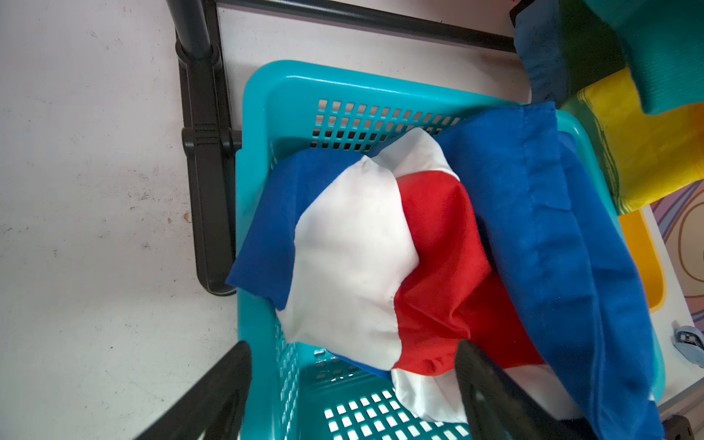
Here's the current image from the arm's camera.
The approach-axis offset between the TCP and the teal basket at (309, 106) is 13.5 cm.
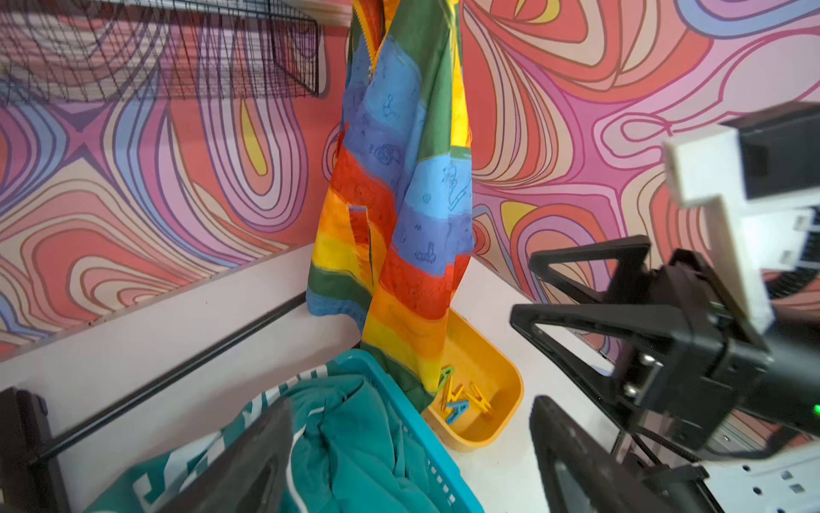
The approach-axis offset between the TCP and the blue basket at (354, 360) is 24.2 cm.
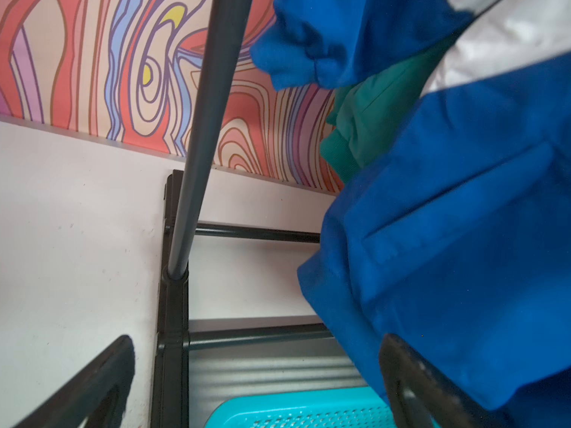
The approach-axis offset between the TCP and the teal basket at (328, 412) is 7.2 cm.
